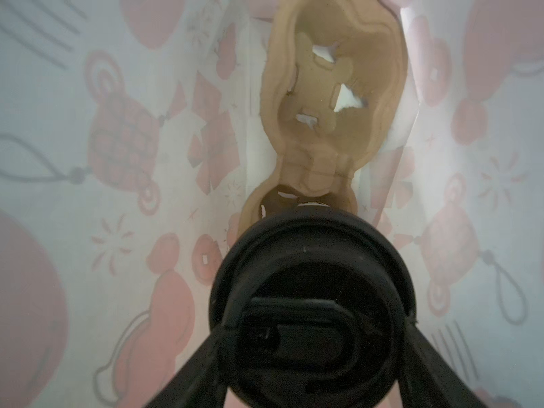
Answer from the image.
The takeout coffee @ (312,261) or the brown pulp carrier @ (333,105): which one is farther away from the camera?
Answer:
brown pulp carrier
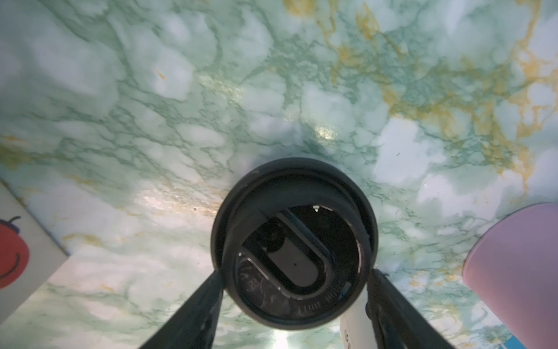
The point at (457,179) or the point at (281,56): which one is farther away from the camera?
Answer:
point at (457,179)
